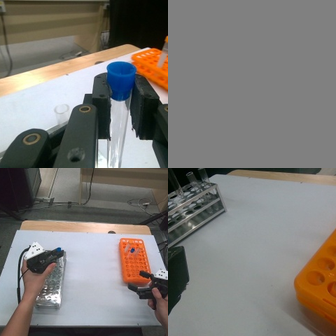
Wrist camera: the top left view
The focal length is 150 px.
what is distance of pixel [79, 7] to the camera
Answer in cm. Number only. 156
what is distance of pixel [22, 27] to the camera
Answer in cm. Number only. 140
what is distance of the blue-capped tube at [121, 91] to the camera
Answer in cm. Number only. 9
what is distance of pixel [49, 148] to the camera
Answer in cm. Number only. 6
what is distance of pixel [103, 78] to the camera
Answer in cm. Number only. 10
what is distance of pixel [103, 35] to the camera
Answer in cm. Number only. 182
